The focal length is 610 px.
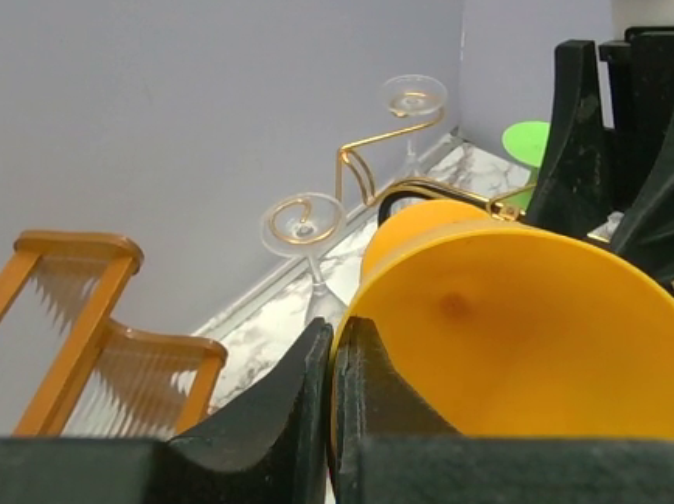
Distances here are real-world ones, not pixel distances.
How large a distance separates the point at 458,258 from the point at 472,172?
864 millimetres

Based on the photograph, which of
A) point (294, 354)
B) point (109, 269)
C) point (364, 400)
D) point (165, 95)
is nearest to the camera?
point (364, 400)

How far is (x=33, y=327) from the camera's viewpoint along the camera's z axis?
0.595 metres

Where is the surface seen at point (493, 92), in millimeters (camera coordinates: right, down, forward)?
(260, -265, 1000)

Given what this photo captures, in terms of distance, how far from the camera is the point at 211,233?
0.763 metres

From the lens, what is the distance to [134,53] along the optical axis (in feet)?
1.906

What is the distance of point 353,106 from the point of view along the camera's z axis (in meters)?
0.853

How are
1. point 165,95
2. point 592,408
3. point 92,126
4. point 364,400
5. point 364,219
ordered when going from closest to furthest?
point 364,400 → point 592,408 → point 92,126 → point 165,95 → point 364,219

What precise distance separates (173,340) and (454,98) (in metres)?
0.674

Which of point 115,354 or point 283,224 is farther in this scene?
point 115,354

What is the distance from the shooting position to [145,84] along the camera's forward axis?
23.82 inches

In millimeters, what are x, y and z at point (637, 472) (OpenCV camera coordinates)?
(16, 12, 32)

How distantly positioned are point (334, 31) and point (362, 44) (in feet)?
0.202

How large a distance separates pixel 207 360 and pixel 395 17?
1.748ft

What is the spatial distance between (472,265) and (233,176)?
62.1 cm

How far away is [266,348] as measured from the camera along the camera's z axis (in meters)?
0.783

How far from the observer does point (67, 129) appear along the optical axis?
56.7 cm

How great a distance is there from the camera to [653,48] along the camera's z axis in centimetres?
27.3

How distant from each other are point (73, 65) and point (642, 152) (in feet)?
1.543

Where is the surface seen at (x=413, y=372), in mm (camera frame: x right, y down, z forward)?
(22, 34, 169)

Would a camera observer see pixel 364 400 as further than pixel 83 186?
No

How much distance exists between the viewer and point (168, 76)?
619mm
